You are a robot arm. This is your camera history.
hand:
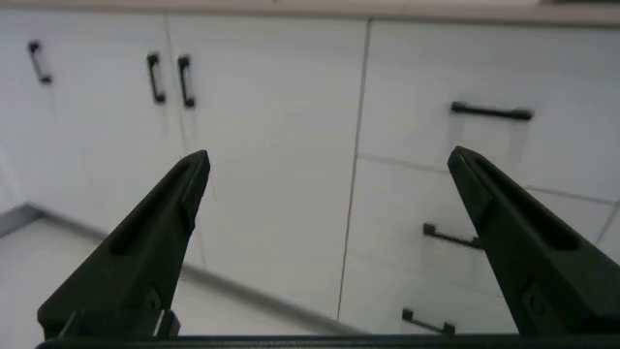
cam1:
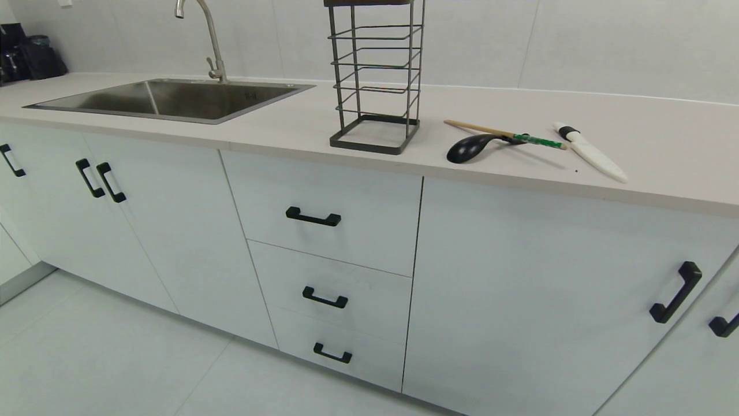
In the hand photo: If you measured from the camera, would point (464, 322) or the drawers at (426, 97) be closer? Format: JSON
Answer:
{"answer": "drawers at (426, 97)"}
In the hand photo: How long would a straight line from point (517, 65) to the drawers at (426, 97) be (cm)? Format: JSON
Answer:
{"answer_cm": 11.9}
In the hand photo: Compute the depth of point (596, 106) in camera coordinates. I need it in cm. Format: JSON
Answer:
{"answer_cm": 40.7}
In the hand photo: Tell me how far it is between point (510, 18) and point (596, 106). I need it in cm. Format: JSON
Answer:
{"answer_cm": 15.7}
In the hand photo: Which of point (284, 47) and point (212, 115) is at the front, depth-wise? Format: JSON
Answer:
{"answer": "point (284, 47)"}
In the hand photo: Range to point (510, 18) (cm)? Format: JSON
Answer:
{"answer_cm": 40.0}
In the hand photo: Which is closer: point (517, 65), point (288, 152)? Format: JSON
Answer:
{"answer": "point (517, 65)"}
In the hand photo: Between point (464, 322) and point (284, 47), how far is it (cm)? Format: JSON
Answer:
{"answer_cm": 61.1}
